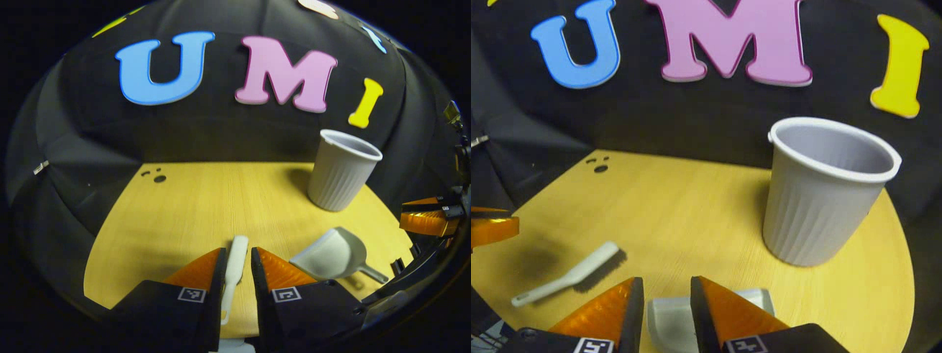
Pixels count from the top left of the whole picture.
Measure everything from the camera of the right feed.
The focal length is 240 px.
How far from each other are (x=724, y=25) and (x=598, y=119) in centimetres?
54.8

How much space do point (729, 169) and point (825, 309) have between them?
1.744 ft

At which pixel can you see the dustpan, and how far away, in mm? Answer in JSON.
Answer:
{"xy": [670, 329], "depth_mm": 280}

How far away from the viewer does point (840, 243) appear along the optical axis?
340 millimetres

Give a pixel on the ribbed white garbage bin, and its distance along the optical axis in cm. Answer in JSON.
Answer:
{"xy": [821, 194], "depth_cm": 28.5}

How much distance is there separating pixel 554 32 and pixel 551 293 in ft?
2.659

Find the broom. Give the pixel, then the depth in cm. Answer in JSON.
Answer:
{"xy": [570, 275], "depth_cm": 30.6}

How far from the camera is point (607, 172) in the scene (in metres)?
0.747

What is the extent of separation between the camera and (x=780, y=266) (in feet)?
1.309

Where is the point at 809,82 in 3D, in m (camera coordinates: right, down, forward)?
(0.255, -0.246, 0.465)

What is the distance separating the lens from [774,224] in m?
0.397

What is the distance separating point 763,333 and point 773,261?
36.4 centimetres

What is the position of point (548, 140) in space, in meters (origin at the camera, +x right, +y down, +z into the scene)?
(-0.638, -0.177, 0.775)

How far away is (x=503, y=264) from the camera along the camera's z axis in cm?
36.8

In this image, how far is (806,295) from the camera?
0.333 m

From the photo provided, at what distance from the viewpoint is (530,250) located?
0.421 m

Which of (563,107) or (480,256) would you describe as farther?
(563,107)

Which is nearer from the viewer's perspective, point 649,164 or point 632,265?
point 632,265

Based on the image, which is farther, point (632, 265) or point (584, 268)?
point (632, 265)

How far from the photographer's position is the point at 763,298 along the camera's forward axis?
33.3cm
